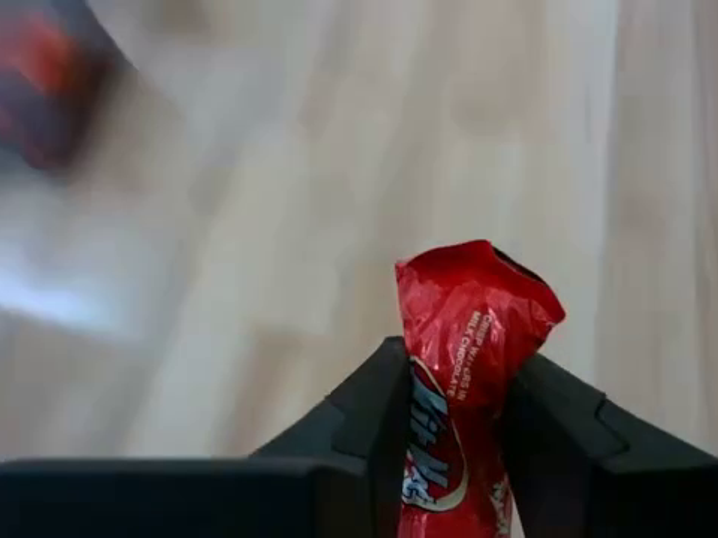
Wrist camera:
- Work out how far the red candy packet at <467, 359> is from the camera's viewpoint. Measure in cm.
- Roughly 9 centimeters.
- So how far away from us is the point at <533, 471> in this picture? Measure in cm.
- The point at <533, 471> sits about 8 centimeters away.
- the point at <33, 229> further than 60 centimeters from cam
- No
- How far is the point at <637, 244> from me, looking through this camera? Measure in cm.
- It's 23 centimeters away.
